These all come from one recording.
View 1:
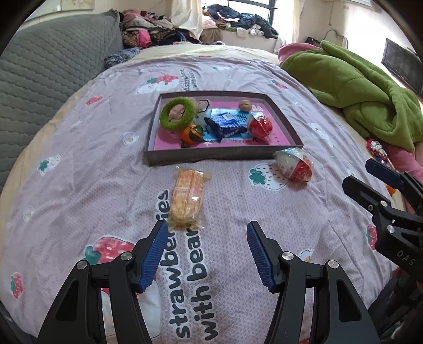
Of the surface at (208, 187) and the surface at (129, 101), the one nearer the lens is the surface at (208, 187).
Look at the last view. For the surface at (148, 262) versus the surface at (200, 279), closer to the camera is the surface at (148, 262).
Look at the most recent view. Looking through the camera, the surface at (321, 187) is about 254 millimeters away.
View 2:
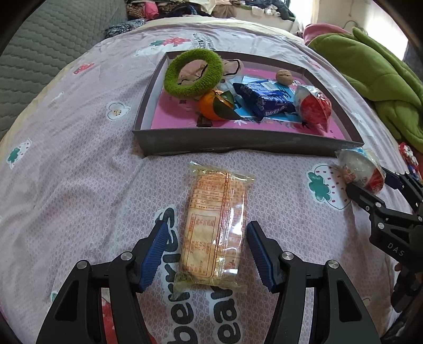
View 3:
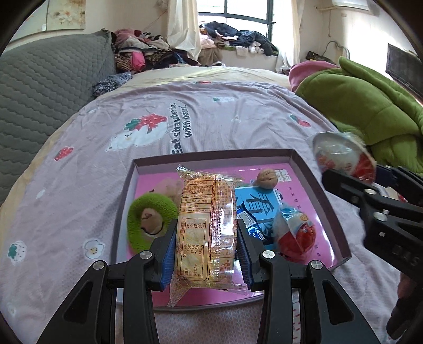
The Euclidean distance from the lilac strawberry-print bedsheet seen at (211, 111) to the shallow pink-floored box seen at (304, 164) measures 295 millimeters.
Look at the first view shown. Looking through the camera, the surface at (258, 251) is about 90 millimeters away.
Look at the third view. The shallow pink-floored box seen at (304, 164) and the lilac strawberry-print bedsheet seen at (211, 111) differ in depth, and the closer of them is the shallow pink-floored box.
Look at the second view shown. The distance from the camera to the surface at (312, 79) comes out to 243 millimeters.
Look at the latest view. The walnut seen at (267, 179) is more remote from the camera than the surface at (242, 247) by 153 millimeters.
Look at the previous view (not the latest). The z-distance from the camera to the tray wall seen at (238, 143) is 152 millimeters.
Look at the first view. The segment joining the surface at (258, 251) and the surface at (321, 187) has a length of 245 millimeters.
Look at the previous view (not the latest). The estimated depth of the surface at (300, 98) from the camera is 169 millimeters.
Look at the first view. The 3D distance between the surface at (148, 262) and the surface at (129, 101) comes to 472 millimeters.
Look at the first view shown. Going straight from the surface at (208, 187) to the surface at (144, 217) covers 104 millimeters.
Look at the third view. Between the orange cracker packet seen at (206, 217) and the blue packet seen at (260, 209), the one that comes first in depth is the orange cracker packet.
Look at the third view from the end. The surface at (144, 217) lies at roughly 213 millimeters from the camera.
